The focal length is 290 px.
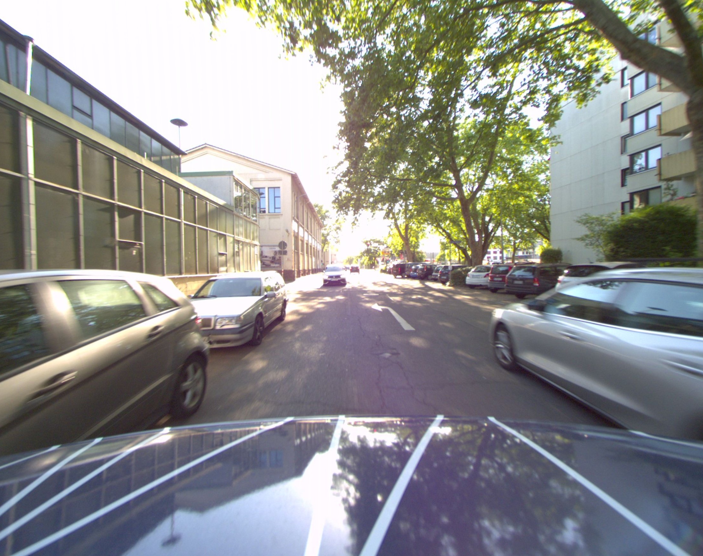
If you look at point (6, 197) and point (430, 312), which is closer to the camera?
point (6, 197)

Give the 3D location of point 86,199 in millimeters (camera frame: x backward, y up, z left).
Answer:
(-6269, 1754, 5970)

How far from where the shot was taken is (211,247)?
12299 millimetres

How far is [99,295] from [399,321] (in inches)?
269

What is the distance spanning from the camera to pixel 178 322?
315 cm

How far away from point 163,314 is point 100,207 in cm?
585

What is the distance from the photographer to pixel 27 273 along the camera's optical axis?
505cm

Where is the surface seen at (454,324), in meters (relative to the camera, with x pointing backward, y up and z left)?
(-7.81, -1.20, -2.70)

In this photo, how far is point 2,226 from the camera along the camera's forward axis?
464 cm

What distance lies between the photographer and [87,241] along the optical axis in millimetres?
6266

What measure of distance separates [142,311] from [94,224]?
18.7 feet

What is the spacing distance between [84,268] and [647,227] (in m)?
20.9

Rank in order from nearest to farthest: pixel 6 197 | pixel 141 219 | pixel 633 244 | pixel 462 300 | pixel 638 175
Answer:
1. pixel 6 197
2. pixel 141 219
3. pixel 462 300
4. pixel 633 244
5. pixel 638 175

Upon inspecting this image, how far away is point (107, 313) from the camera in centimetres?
231

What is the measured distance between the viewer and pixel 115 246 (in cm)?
709

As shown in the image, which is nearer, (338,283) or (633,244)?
(633,244)

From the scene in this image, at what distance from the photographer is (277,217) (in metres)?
29.9

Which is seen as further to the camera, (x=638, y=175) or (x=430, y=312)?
(x=638, y=175)

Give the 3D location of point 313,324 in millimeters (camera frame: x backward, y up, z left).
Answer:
(-8238, -1318, 1097)

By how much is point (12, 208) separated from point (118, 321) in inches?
195

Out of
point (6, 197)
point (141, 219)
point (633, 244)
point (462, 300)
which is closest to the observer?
point (6, 197)

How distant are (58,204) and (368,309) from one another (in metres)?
8.38

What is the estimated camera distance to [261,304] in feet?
20.9
